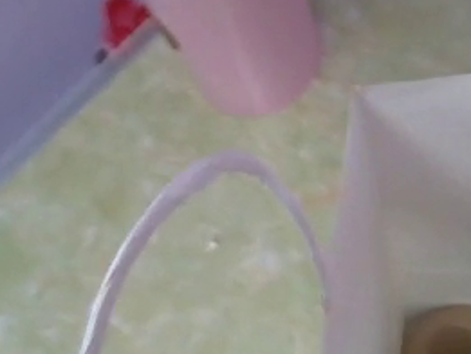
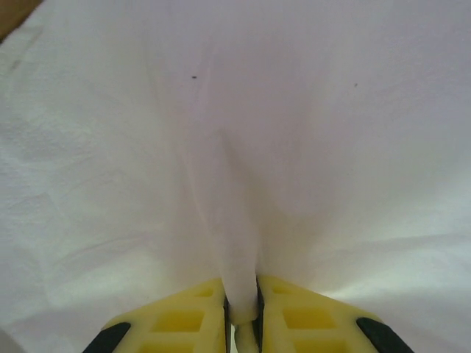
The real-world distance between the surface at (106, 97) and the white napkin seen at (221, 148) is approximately 0.037 m.
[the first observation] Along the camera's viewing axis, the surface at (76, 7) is 0.645 m out.
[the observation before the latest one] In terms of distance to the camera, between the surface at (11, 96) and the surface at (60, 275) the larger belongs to the surface at (11, 96).
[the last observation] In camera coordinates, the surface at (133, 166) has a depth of 0.090 m.
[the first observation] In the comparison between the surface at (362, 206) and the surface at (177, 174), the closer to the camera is the surface at (362, 206).
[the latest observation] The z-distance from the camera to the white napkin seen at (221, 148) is 0.087 m.
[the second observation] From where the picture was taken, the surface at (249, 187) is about 0.090 m away.
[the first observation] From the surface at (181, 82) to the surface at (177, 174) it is 0.087 m.
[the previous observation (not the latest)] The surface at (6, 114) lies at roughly 0.655 m from the camera.
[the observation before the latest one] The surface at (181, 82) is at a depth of 0.594 m.
